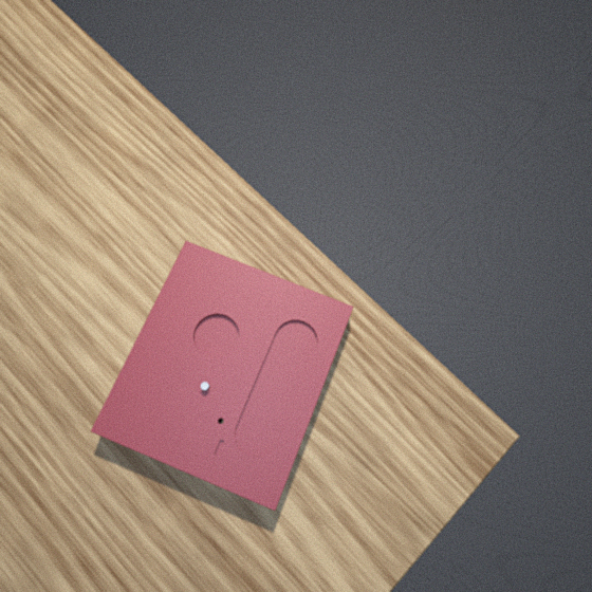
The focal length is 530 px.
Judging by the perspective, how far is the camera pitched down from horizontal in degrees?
73
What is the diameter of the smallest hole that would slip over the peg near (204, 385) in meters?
0.007
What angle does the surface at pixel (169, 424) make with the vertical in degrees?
90
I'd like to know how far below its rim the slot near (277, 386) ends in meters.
0.005
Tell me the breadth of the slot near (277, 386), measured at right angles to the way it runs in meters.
0.043
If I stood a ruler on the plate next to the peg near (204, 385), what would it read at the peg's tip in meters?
0.008
